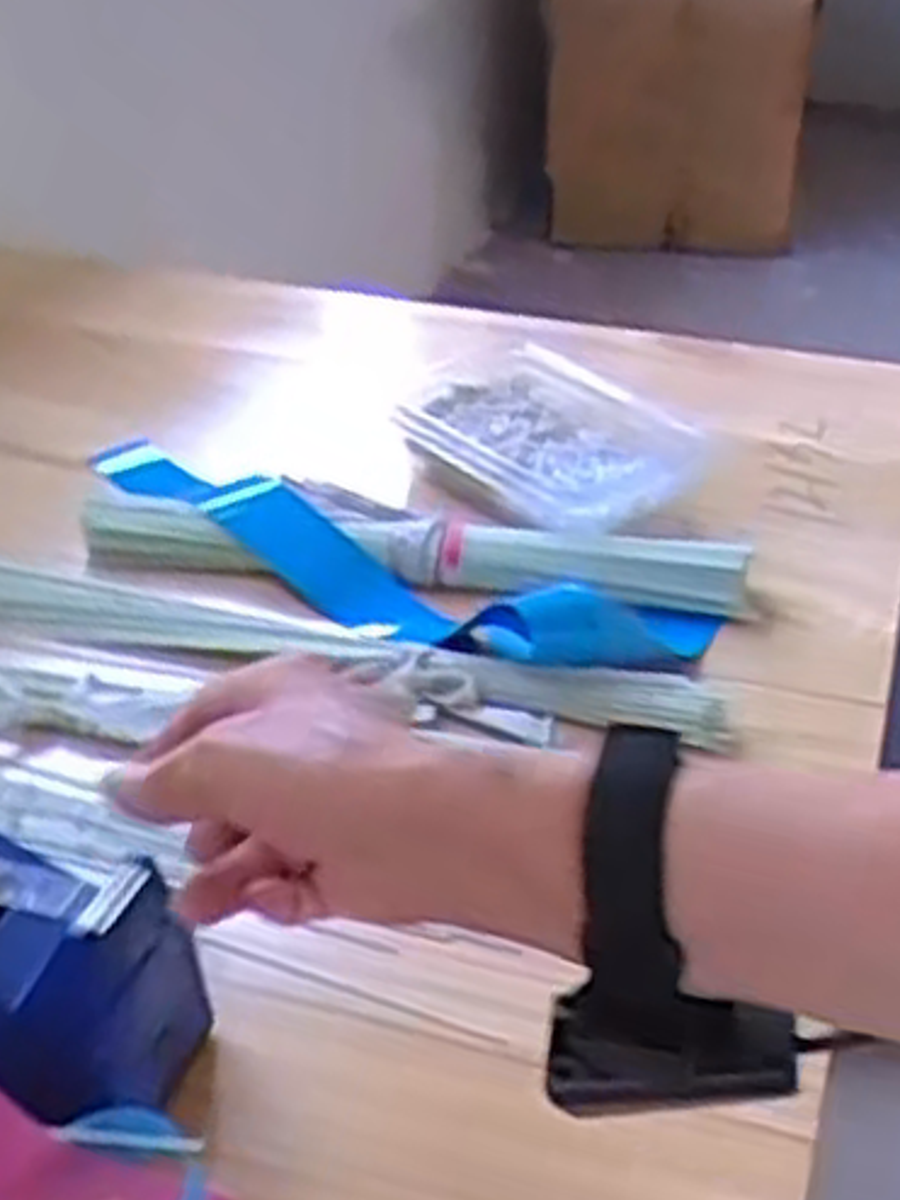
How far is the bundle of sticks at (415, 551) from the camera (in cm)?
85.7
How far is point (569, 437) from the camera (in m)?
0.926
